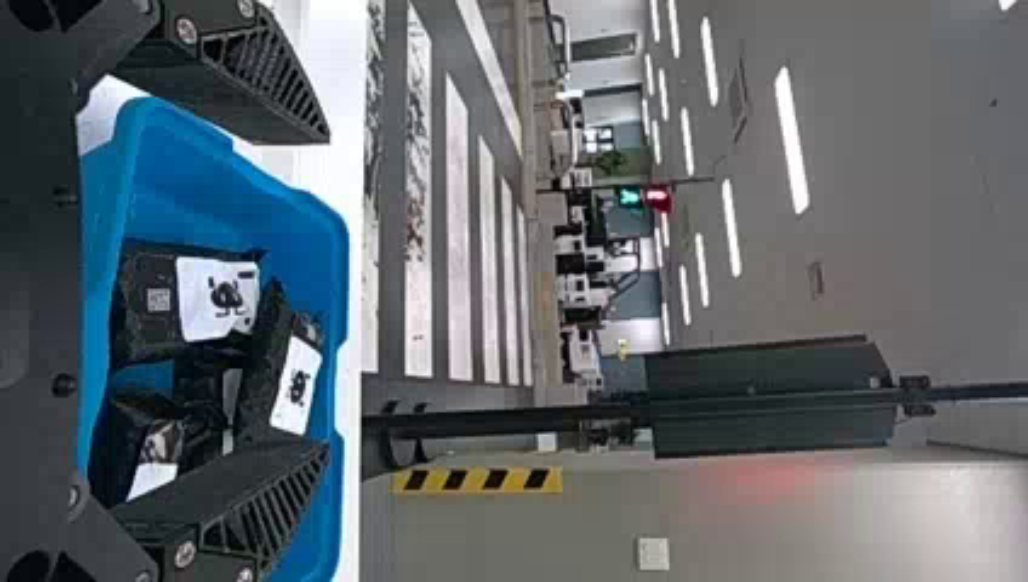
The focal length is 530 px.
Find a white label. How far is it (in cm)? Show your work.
Position in the image: (219, 284)
Opposite edges: (180, 299), (258, 299)
Span in pixels = 258 − 180 = 78 px
True span ≈ 5.3 cm
Distance from the camera = focal length × true span / span in pixels = 530 × 5.3 / 78 = 36.0 cm
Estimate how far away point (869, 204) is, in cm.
332.3
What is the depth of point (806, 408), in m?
1.537
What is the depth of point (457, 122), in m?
4.074
